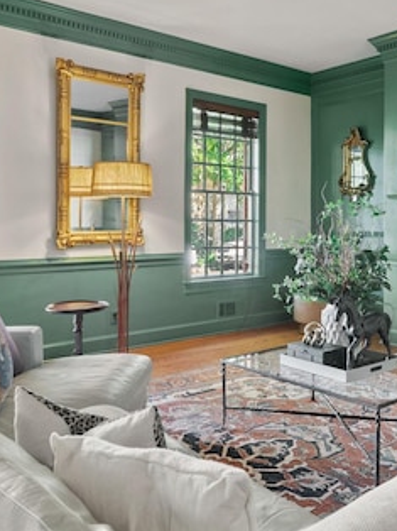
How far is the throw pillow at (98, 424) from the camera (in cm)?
129.5
